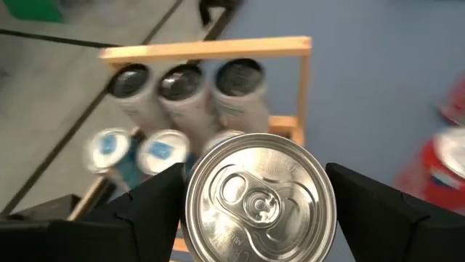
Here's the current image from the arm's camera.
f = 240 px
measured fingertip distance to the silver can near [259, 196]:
1.4 centimetres
